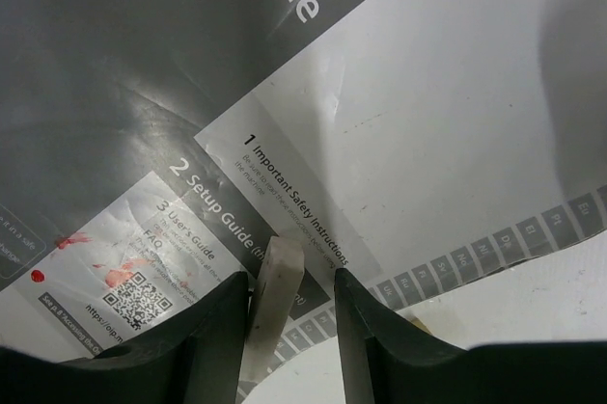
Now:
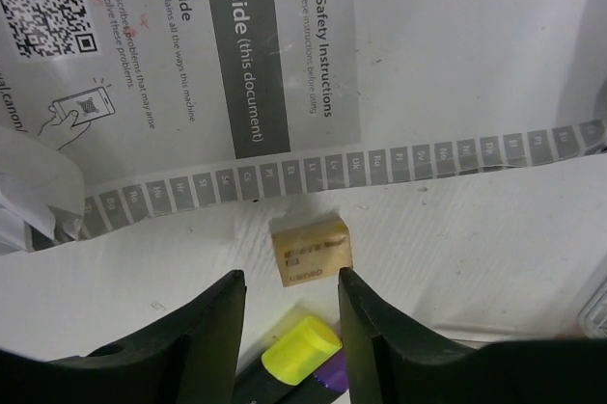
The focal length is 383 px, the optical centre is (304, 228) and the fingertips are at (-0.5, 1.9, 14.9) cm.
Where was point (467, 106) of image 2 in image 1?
[464, 209]
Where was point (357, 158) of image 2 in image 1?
[387, 286]
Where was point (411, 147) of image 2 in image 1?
[429, 262]
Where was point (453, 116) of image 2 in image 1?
[455, 222]
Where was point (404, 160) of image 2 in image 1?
[429, 275]
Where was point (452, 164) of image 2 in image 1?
[474, 268]
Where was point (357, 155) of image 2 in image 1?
[386, 284]
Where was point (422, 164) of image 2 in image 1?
[446, 275]
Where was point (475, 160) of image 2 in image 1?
[495, 259]
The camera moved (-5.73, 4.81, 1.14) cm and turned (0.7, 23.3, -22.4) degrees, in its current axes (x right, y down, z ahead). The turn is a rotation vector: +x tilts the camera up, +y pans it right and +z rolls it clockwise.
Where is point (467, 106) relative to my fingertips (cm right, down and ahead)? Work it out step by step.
Same point in image 1: (464, 209)
Lens distortion: small
Corrected for the turn = (464, 209) rotated by (-0.7, -23.3, 22.4) degrees = (298, 244)
Disparity in x = 298 - 467 = -169 px
Pixels from centre = 298 - 304 = -6 px
Depth = (focal length × move right - pixels from centre × move ahead) / disparity = (383 × (-5.73) - (-6) × 1.14) / (-169) = (-2194.59 - (-6.84)) / (-169) = -2187.75 / (-169) = 12.9 cm
Right of the camera = (x - centre x) × depth / focal length = (467 - 304) × 12.9 / 383 = 5.5 cm
Down from the camera = (y - centre y) × depth / focal length = (106 - 228) × 12.9 / 383 = -4.1 cm
From the fingertips = (right, down, depth) - fingertips = (5.5, -4.1, 12.9) - (-0.5, 1.9, 14.9) = (6.0, -6.0, -2.0) cm
Between the fingers? no
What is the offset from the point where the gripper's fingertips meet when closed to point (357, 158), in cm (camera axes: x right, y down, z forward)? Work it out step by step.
Same point in image 1: (387, 286)
Lens distortion: small
Corrected for the turn = (387, 286) rotated by (-0.7, -23.3, 22.4) degrees = (203, 288)
Disparity in x = 203 - 357 = -154 px
Pixels from centre = 203 - 304 = -101 px
Depth = (focal length × move right - pixels from centre × move ahead) / disparity = (383 × (-5.73) - (-101) × 1.14) / (-154) = (-2194.59 - (-115.14)) / (-154) = -2079.45 / (-154) = 13.5 cm
Right of the camera = (x - centre x) × depth / focal length = (357 - 304) × 13.5 / 383 = 1.9 cm
Down from the camera = (y - centre y) × depth / focal length = (158 - 228) × 13.5 / 383 = -2.5 cm
From the fingertips = (right, down, depth) - fingertips = (1.9, -2.5, 13.5) - (-0.5, 1.9, 14.9) = (2.4, -4.4, -1.4) cm
Between the fingers? no
